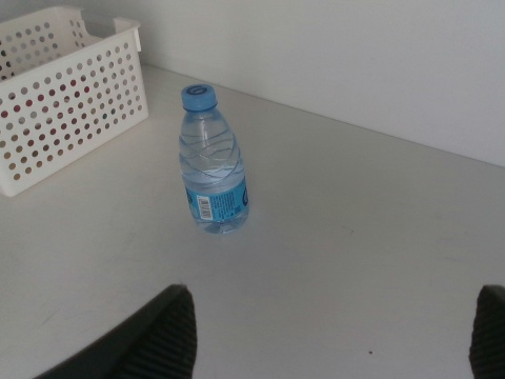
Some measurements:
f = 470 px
Operator: Estimate the bottle seen at (211,163)'s real width, not how big it looks in the image. Use m.
Robot: 0.064 metres
Operator: How far off is the dustbin seen at (53,95) from the bottle seen at (211,163), in m?
Robot: 0.258 metres
Operator: The bottle seen at (211,163) — real length, in m?
Robot: 0.167 metres
Operator: Please tell me the depth of the bottle seen at (211,163) as seen from the camera. Use m.
Robot: 0.482 metres
Operator: What's the range from the camera to the dustbin seen at (53,95), in m?
Robot: 0.590 metres
